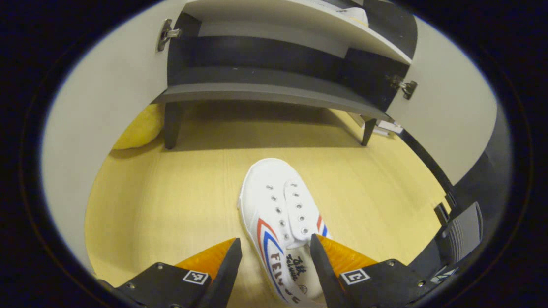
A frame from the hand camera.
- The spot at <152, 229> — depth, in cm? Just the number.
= 12.8
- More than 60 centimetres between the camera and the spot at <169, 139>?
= no
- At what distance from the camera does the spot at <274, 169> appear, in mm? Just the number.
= 208
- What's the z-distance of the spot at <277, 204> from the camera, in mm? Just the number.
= 162
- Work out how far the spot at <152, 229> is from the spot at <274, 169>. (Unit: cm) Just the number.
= 19.0
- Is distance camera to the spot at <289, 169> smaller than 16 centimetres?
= no
